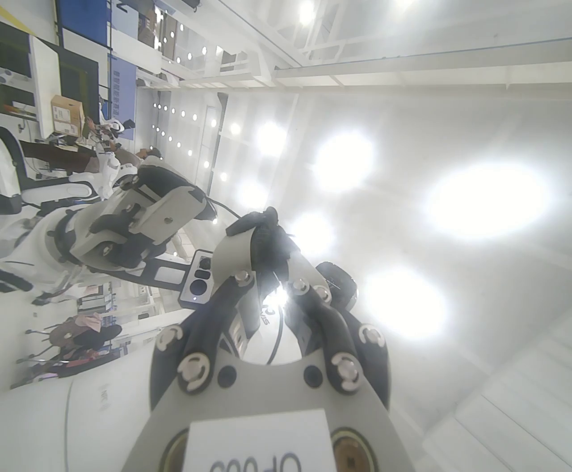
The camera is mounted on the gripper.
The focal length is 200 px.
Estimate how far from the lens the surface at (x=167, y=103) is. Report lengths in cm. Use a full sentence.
The z-distance from the camera to the surface at (x=167, y=103) is 651 cm.

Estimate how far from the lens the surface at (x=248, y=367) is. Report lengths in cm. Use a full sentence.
The z-distance from the camera to the surface at (x=248, y=367) is 7 cm.

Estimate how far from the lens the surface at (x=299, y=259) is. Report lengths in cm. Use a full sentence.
The z-distance from the camera to the surface at (x=299, y=259) is 12 cm.

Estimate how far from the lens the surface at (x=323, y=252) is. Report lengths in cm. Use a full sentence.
The z-distance from the camera to the surface at (x=323, y=252) is 299 cm.

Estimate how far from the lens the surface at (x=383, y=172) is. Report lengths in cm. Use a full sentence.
The z-distance from the camera to the surface at (x=383, y=172) is 237 cm.

